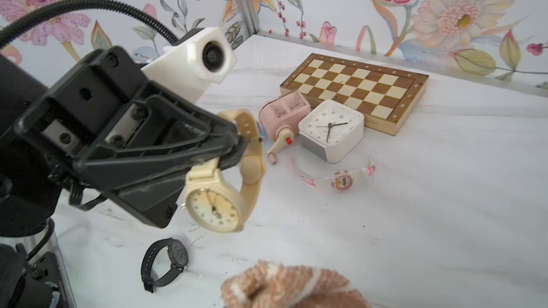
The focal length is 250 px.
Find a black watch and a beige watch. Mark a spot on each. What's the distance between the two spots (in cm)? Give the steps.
Black watch: pixel (177, 250), depth ≈ 38.3 cm
Beige watch: pixel (219, 206), depth ≈ 12.5 cm
Gap across the image ≈ 14.1 cm
Depth gap = 38.3 - 12.5 = 25.8 cm
Distance = √(gap across the image² + depth gap²) = √(14.1² + 25.8²) = 29.4 cm
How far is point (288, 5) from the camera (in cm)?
70.2
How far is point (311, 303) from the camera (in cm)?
8.7
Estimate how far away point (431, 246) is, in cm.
31.1
